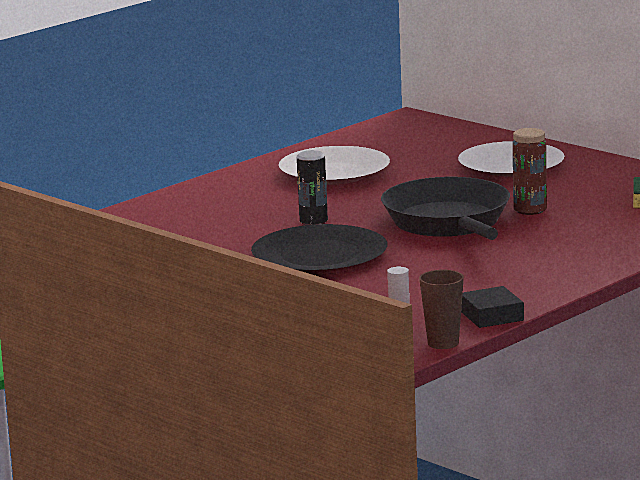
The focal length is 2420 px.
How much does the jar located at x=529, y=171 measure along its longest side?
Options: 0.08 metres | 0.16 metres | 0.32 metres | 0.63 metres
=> 0.16 metres
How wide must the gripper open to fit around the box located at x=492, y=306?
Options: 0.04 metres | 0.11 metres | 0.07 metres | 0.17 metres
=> 0.11 metres
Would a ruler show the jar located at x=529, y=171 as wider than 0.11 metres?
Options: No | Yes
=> No
